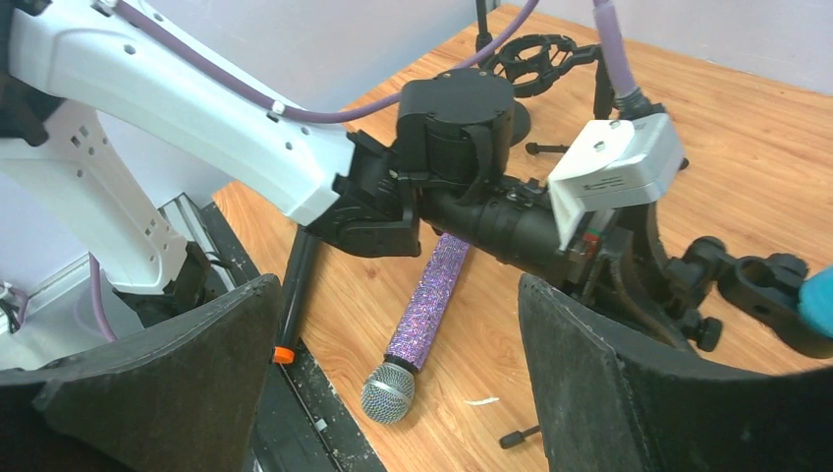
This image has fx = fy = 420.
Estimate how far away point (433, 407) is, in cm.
42.4
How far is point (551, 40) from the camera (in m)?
0.431
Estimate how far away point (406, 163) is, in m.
0.266
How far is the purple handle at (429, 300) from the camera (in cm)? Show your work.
Real size: about 3.7 cm
Opposite edges: (414, 293), (445, 307)
Size in pixels = sqrt((445 - 414)^2 + (307 - 293)^2) = 34 px
Distance from the camera = focal length * real size / size in pixels = 420 * 3.7 / 34 = 45.7 cm
